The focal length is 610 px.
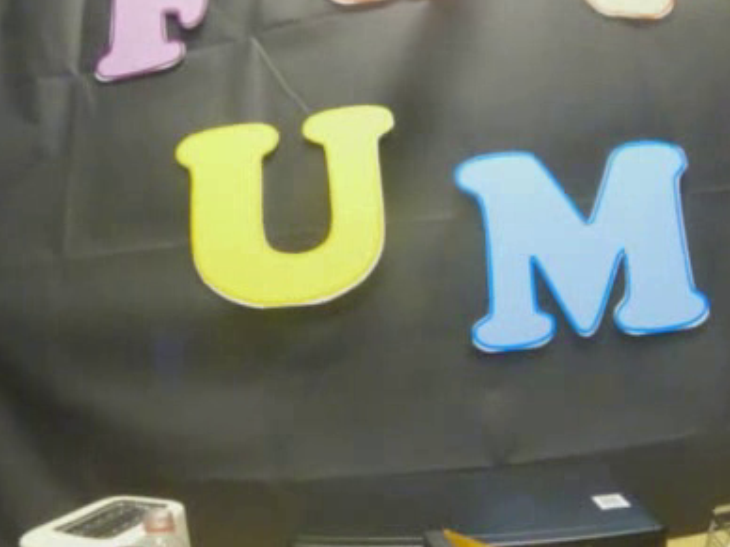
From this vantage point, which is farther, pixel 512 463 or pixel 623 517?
pixel 512 463

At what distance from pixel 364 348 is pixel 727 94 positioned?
0.815 m

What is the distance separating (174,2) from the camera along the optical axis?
1035 mm

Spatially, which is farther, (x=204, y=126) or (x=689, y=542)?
(x=204, y=126)

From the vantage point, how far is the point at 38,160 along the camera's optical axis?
3.190 ft

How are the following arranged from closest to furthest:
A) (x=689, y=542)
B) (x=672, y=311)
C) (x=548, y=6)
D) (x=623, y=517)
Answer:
1. (x=623, y=517)
2. (x=689, y=542)
3. (x=672, y=311)
4. (x=548, y=6)

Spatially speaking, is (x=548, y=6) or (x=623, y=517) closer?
(x=623, y=517)

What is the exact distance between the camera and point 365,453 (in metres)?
0.839

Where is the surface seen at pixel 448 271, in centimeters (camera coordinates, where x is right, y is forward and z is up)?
(12.4, 87.6, 0.3)

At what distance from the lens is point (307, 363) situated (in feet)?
2.844

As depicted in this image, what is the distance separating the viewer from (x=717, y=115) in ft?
2.906

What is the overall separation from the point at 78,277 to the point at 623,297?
34.04 inches

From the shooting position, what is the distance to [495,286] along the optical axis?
866 millimetres

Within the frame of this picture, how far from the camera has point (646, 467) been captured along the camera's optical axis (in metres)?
0.791

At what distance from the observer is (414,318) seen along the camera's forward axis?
0.868 m

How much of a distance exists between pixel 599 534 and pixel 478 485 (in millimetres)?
217

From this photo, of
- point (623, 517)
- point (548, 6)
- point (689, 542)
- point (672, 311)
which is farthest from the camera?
point (548, 6)

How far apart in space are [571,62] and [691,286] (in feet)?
1.491

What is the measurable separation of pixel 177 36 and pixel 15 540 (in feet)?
3.621

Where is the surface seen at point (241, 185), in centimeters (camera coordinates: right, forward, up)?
(-19.0, 91.8, 15.8)

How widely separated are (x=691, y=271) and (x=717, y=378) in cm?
19.0

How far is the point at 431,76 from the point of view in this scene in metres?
0.940

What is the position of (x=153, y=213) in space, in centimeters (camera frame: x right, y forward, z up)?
(-34.1, 92.9, 11.3)
